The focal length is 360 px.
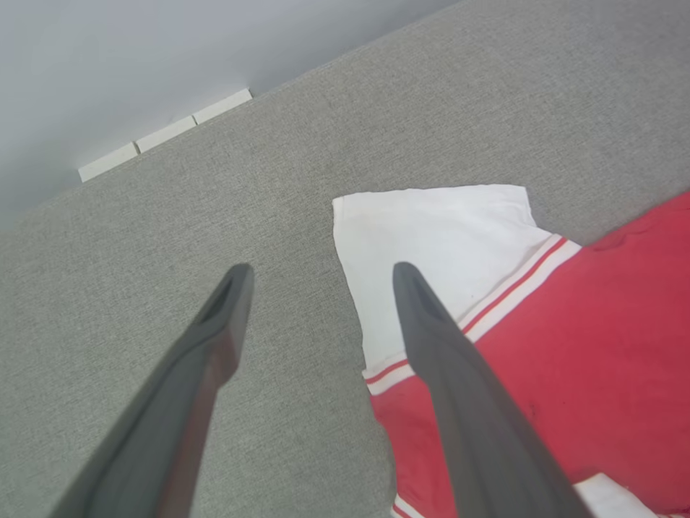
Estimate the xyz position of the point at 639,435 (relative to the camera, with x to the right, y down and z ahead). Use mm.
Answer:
(196, 118, 232)

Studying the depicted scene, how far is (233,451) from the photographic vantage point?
0.235 metres

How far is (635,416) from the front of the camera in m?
0.236

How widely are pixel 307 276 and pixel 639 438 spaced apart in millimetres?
248

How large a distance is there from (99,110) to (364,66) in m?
0.327

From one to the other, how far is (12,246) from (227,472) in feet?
0.841

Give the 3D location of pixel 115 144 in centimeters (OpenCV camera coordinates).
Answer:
(-31.1, -15.6, 46.0)

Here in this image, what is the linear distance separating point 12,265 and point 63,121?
213mm

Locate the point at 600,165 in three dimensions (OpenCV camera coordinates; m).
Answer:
(0.194, -0.071, 0.265)

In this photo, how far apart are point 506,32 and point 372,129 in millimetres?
153

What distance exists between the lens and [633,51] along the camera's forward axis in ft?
0.943

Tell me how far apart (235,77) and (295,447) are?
0.432 metres

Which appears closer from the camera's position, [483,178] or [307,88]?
[483,178]

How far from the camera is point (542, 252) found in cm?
25.3

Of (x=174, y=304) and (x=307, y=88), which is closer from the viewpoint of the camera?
(x=174, y=304)

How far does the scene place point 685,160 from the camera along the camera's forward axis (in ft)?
0.868

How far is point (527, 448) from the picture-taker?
5.7 cm

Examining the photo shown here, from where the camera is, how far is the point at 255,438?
0.236 metres

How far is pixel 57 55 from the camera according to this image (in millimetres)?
320

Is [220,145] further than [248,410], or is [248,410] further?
[220,145]

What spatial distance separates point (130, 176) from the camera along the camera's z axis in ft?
0.942
